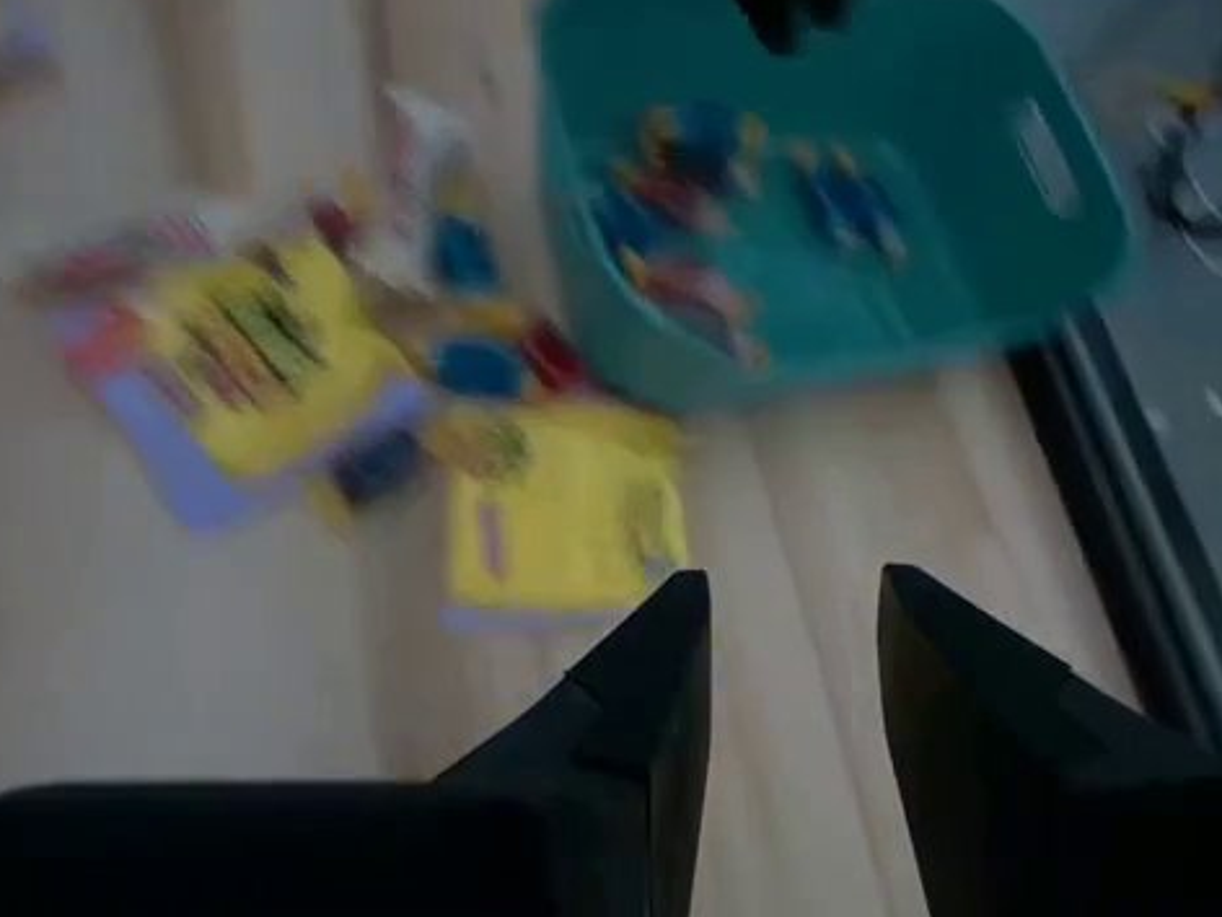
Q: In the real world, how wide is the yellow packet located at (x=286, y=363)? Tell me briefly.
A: 5.8 cm, roughly.
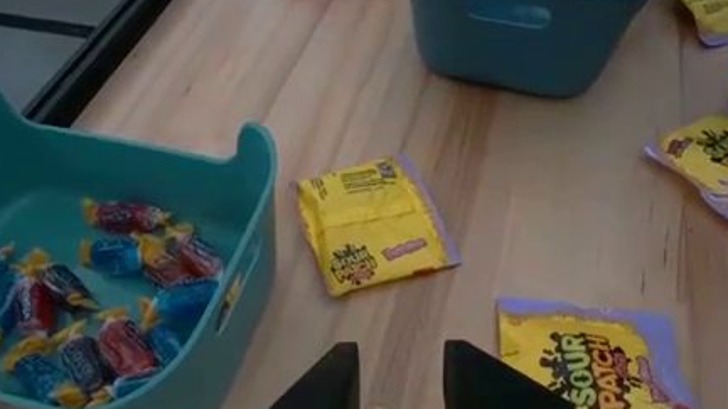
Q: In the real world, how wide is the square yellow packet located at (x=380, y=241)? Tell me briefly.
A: 7.4 cm, roughly.
